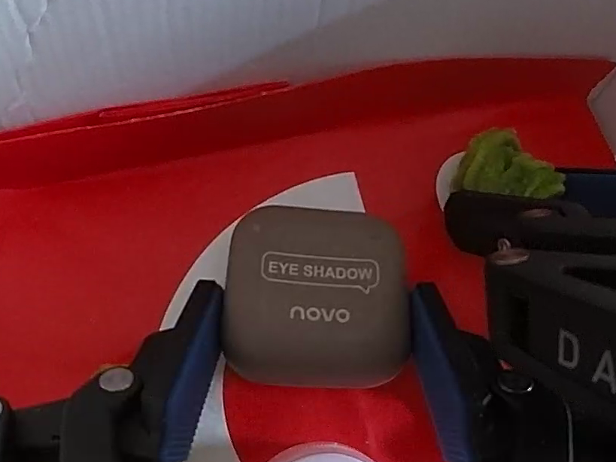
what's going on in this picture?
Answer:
a gripper with dark fingers is around a taupe novo eye shadow case, over a red and white surface with a bumpy green thing off to the right.
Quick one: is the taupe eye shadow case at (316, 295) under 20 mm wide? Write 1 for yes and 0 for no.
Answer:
0
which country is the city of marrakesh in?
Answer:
marrakesh is in morocco.
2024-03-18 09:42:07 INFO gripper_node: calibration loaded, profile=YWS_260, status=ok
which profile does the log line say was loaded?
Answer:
YWS_260
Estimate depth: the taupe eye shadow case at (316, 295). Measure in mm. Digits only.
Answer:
109
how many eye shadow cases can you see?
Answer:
just one
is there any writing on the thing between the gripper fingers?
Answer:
yes, there is
